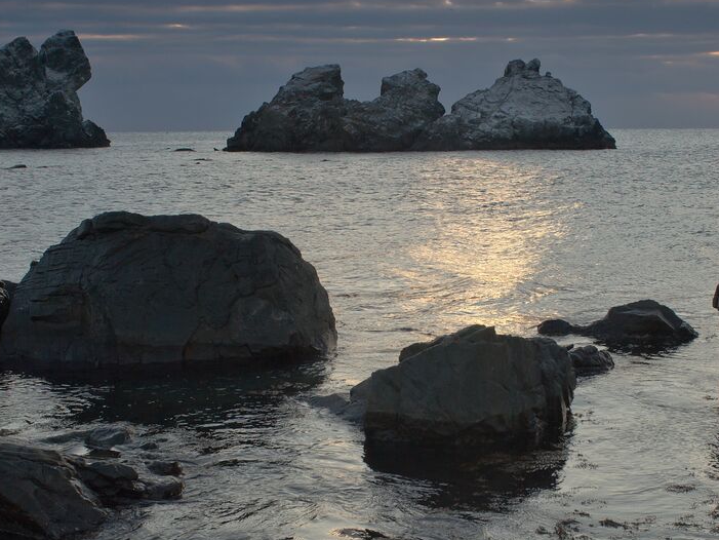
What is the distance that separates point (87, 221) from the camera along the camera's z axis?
89.7ft

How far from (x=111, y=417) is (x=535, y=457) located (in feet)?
27.8

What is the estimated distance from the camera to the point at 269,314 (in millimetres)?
25639

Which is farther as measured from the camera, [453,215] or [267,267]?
[453,215]

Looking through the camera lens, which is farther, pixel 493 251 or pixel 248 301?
pixel 493 251

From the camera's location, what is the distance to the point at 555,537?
44.6ft

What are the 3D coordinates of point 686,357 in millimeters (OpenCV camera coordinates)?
(7914, 2123, 24699)

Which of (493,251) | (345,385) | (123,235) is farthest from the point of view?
(493,251)

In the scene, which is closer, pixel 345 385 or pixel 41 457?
pixel 41 457

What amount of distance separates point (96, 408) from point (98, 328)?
4.47 m

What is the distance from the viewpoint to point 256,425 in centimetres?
1982

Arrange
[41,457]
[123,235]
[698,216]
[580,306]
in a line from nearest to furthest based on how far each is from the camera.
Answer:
[41,457] → [123,235] → [580,306] → [698,216]

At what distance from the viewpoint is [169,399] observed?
72.3ft

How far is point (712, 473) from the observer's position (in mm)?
16039

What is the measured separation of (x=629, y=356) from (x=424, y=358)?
817cm

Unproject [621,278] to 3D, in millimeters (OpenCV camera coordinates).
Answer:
(9719, 320, 38246)

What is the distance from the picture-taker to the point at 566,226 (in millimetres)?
58267

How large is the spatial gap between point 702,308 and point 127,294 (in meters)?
17.1

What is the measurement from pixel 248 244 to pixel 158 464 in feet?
33.5

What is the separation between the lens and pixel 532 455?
17397mm

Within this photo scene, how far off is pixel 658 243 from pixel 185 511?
38.0m

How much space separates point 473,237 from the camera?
5365 cm

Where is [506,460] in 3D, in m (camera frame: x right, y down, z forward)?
(2.43, 3.16, 17.15)
